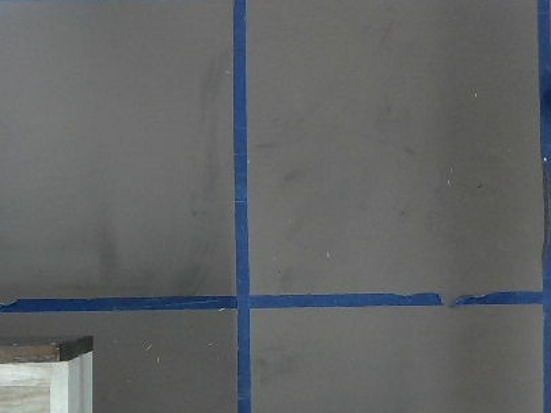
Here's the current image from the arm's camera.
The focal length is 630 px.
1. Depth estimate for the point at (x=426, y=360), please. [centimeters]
Somewhere near 48.7 cm.
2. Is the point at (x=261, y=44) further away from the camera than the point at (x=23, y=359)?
Yep
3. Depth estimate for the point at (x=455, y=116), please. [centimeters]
Around 50.0 cm.
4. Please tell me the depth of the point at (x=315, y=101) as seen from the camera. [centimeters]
That's 49.1 cm.
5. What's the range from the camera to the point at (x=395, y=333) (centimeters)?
About 48.6 cm.
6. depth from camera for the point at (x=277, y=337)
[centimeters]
Around 47.8 cm.
